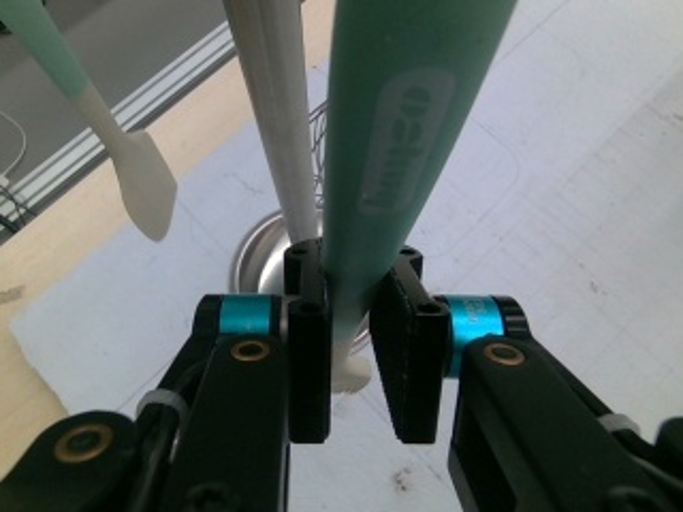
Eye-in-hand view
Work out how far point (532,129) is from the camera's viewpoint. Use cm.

Roughly 46.9 cm

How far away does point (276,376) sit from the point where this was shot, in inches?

Roughly 2.5 in

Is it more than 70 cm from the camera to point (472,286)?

No

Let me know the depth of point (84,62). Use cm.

Roughly 120.3 cm

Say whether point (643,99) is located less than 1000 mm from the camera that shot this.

Yes

